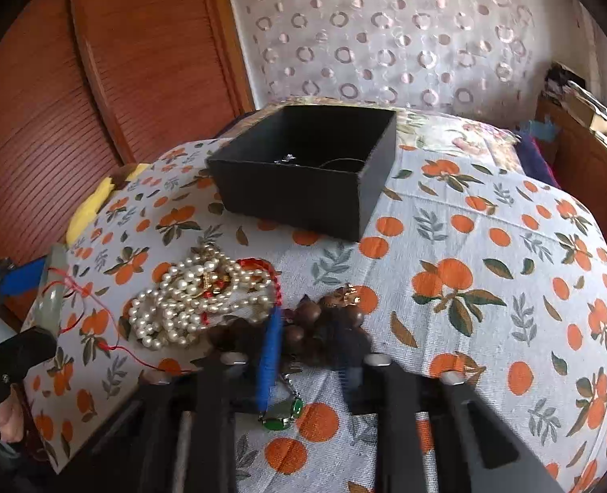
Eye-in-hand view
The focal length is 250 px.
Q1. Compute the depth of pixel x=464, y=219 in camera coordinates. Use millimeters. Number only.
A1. 170

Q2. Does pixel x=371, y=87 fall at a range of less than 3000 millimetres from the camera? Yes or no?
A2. Yes

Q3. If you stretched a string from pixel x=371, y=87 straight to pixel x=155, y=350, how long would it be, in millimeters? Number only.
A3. 2106

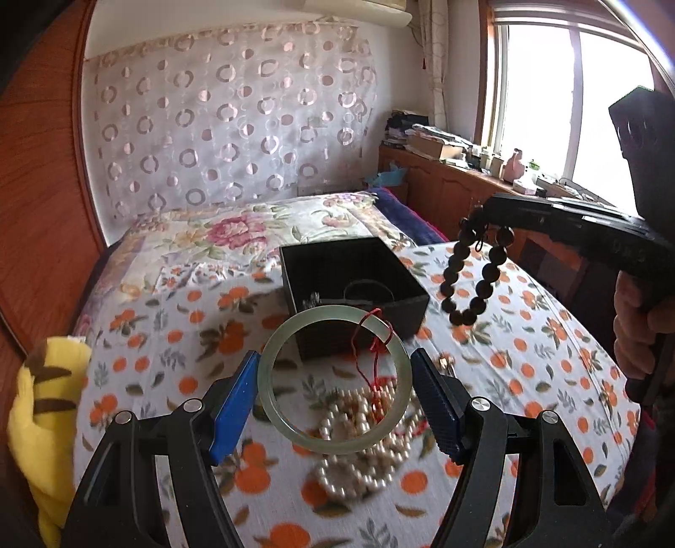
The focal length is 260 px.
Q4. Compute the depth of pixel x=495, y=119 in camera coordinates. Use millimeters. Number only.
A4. 1409

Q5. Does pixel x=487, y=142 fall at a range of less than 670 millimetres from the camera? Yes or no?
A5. No

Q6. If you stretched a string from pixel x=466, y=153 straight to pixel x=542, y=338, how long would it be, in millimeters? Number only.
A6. 1804

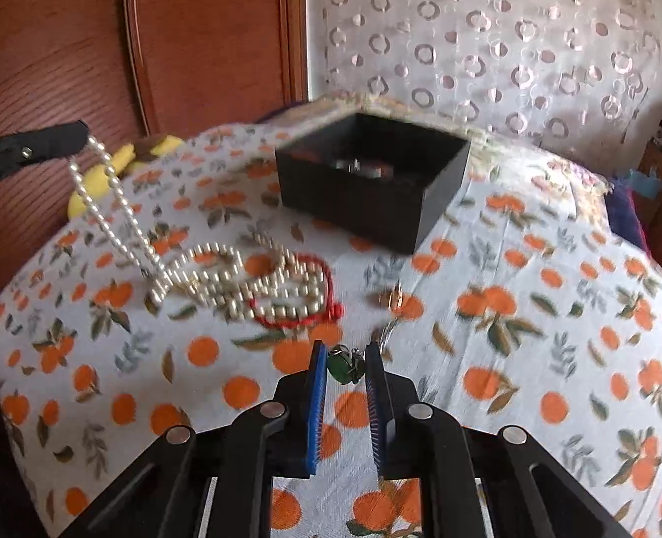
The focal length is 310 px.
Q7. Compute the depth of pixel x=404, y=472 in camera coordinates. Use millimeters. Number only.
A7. 63

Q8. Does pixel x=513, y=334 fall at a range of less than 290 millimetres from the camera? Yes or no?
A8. Yes

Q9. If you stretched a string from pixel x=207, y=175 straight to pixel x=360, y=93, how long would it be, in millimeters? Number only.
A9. 1277

